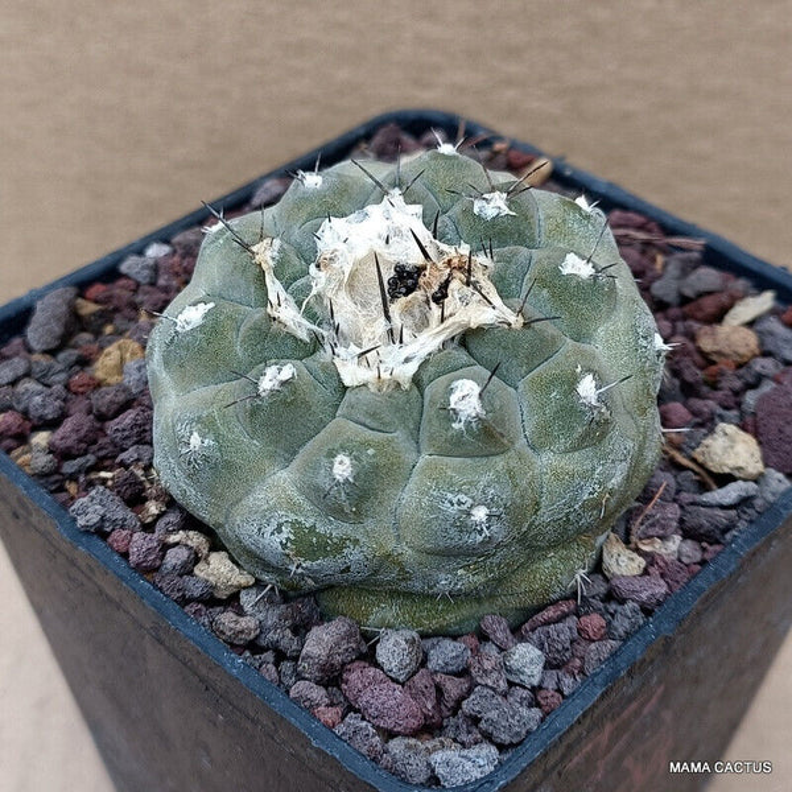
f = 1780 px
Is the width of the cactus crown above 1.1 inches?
Yes
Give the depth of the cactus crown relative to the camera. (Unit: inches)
6.9 inches
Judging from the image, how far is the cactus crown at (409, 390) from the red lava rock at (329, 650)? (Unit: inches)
1.2 inches
